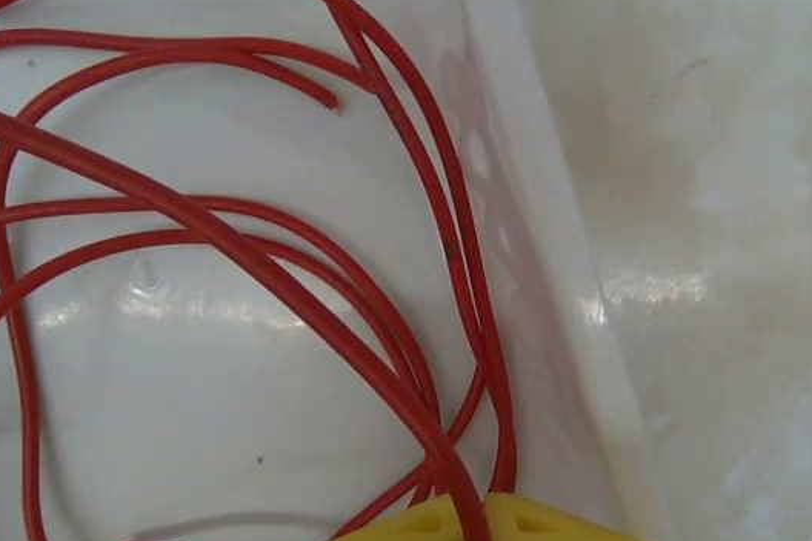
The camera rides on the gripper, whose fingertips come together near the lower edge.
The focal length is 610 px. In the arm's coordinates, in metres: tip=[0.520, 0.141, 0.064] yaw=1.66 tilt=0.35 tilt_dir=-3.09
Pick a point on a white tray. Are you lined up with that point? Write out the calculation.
White tray: pixel (208, 428)
Spot straight below the gripper: (473, 431)
Gap right in the picture ≈ -0.060 m
Gap up in the picture ≈ 0.001 m
Picture right, in the arm's axes = (cos(yaw), sin(yaw)) = (cos(1.66), sin(1.66)) = (-0.089, 0.996)
Picture up, in the arm's axes = (-sin(yaw), cos(yaw)) = (-0.996, -0.089)
Move = gap right * picture right + gap up * picture up = -0.060 * (-0.089, 0.996) + 0.001 * (-0.996, -0.089) = (0.004, -0.060) m
New position = tip + move = (0.520, 0.141) + (0.004, -0.060) = (0.524, 0.081) m
Length of the move = sqrt(0.004^2 + (-0.060)^2) = 0.060 m
Lined up (within 0.02 m)? 0.060 >= 0.02, so no
